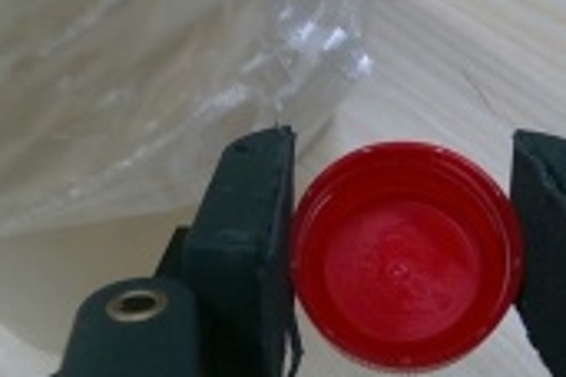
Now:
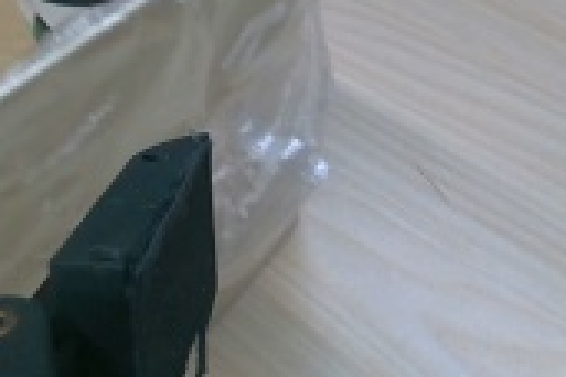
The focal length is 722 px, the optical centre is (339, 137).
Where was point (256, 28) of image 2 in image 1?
out of view
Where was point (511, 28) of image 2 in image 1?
out of view
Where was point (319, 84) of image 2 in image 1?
out of view
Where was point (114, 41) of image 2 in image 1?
out of view
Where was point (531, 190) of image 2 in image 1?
out of view
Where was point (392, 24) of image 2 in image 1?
out of view
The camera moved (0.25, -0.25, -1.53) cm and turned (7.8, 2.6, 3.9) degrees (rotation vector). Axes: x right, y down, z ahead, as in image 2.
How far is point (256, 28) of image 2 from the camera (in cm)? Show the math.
In image 1: out of view, so can't triangulate
Depth ≈ 18.0 cm
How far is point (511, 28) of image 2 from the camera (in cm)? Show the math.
In image 1: out of view, so can't triangulate
Depth ≈ 36.5 cm
